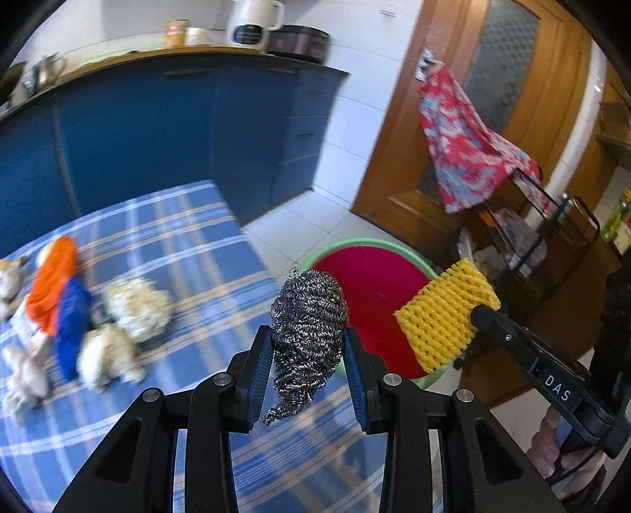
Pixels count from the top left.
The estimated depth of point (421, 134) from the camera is 93.6 centimeters.
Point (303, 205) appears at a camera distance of 137.7 centimeters.
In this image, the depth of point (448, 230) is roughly 112.8 centimeters.
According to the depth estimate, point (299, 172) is 126.8 centimeters from the camera.
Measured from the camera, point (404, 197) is 118.8 centimeters away.
